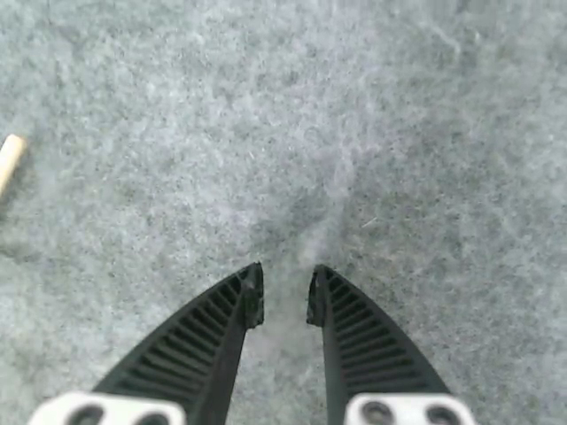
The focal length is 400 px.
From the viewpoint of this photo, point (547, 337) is 13.2 centimetres away.
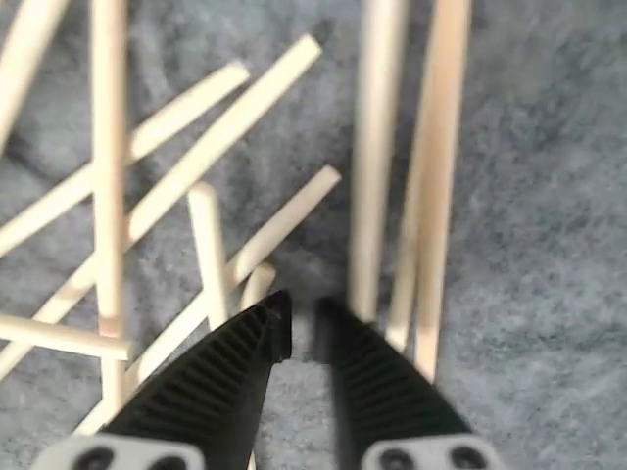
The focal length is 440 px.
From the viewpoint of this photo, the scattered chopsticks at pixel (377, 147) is 9.9 centimetres away.
